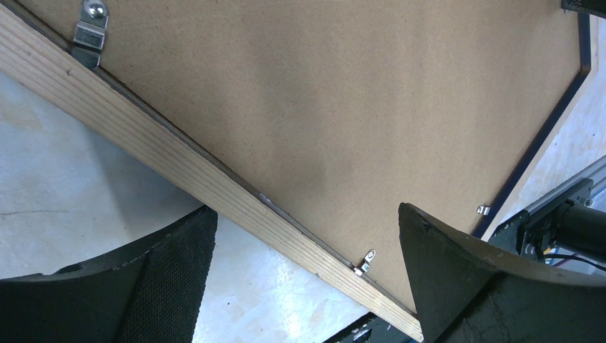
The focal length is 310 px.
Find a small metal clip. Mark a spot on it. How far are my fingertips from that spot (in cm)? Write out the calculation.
Where the fingertips would meet: at (308, 211), depth: about 14.9 cm
Small metal clip: at (360, 269), depth: about 22.0 cm
Forward = object depth - fingertip depth = 22.0 - 14.9 = 7.1 cm
Right of the fingertips: about 3.7 cm
Down from the fingertips: about 5.1 cm
Distance = sqrt(forward^2 + right^2 + down^2) = sqrt(7.1^2 + 3.7^2 + 5.1^2) = 9.5 cm
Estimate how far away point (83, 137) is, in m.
0.116
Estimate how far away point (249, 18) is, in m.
0.129
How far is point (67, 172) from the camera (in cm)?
11.6
